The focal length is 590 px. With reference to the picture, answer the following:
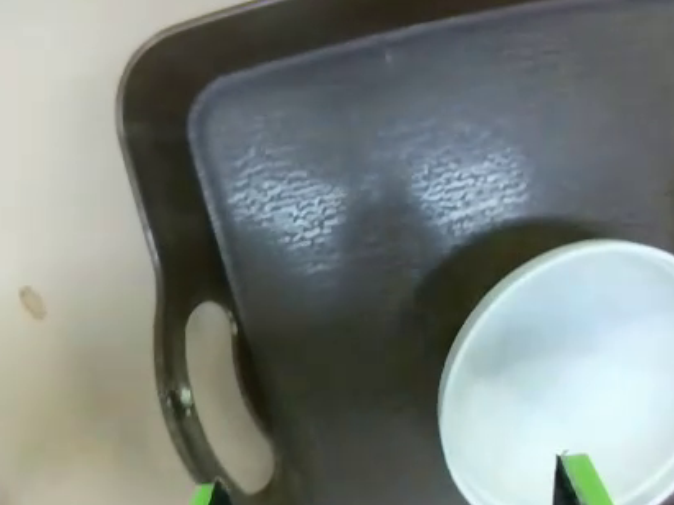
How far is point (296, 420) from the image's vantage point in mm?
246

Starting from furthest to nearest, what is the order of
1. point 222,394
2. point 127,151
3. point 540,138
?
point 222,394
point 540,138
point 127,151

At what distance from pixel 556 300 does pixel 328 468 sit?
0.121m

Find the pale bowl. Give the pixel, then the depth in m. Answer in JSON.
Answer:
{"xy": [589, 382], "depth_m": 0.223}

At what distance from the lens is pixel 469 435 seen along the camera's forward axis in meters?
0.204

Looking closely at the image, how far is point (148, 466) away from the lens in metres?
0.255

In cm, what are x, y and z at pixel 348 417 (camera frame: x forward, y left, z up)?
(24.5, -0.5, -7.0)

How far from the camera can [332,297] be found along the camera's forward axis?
0.772ft

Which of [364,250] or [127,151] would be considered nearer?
[127,151]

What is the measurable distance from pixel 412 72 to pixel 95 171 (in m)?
0.133

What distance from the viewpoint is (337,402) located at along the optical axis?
0.244m

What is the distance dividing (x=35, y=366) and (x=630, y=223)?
269 millimetres

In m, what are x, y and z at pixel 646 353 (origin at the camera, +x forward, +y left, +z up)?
(0.212, -0.123, -0.040)

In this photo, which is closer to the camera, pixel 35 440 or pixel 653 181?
pixel 653 181

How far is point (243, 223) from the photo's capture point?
231 mm

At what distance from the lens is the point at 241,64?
0.217m

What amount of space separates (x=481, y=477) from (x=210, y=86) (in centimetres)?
17.7

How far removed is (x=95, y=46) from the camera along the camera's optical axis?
0.221 m
